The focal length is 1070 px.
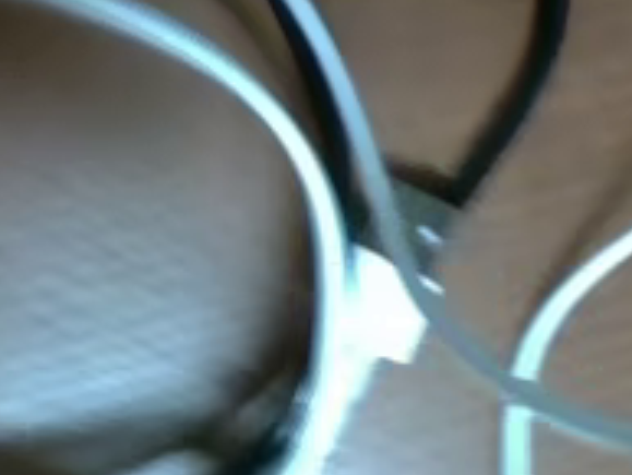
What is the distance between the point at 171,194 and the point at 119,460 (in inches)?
1.65

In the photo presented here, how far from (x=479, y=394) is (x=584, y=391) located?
21 millimetres

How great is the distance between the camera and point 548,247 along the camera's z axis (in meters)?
0.184

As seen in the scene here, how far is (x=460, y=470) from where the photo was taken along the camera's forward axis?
0.622ft

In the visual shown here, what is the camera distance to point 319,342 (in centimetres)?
17.4

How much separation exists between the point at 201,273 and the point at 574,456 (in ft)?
0.251

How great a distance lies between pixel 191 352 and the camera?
0.174 meters

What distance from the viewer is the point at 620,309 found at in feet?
0.624

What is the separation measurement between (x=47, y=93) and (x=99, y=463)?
0.182 feet

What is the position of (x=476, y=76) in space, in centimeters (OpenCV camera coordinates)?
(2.6, -2.6, 17.5)

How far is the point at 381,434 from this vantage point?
0.184m

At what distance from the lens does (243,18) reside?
0.165 meters

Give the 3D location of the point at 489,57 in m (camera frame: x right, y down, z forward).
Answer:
(0.028, -0.029, 0.175)

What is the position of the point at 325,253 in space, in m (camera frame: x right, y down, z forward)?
(0.002, 0.003, 0.169)

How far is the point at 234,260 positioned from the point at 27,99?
0.116 ft

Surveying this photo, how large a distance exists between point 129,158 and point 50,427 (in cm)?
4.2

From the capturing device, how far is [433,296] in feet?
0.590

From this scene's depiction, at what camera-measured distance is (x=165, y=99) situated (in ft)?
0.543
